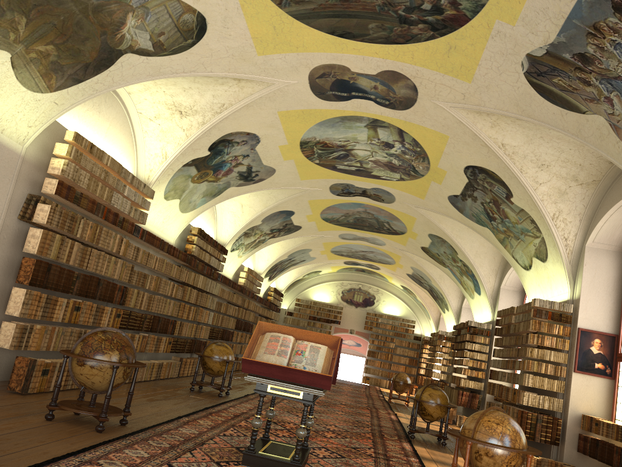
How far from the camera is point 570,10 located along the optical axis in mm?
7397

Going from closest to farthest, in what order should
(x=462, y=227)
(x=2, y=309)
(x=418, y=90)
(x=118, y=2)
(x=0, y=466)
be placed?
1. (x=0, y=466)
2. (x=118, y=2)
3. (x=2, y=309)
4. (x=418, y=90)
5. (x=462, y=227)

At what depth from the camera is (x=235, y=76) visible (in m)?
11.5

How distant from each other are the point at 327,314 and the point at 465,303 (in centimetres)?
1213

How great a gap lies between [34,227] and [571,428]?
11925 mm

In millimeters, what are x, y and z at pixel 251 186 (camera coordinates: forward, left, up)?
(18005, 2000, 1934)

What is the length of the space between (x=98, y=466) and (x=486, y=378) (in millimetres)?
16711

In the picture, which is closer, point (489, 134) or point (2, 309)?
point (2, 309)

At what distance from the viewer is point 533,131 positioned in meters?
11.1

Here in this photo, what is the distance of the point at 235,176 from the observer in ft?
55.0

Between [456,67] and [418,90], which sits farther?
[418,90]

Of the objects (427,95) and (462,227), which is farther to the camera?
(462,227)

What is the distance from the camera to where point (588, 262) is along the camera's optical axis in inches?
491

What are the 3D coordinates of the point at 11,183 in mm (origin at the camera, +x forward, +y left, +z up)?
(9393, 5217, 1062)

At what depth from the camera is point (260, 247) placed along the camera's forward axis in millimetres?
25343

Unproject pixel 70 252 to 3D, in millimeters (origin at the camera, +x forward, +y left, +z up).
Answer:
(10573, 4716, -164)

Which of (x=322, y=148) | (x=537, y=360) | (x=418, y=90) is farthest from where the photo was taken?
(x=322, y=148)

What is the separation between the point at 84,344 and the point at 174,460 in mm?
2342

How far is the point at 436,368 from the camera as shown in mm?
27377

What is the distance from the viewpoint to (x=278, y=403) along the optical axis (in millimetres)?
15192

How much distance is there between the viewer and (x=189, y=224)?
60.8 ft

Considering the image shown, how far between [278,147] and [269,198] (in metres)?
5.03

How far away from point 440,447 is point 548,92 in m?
8.54
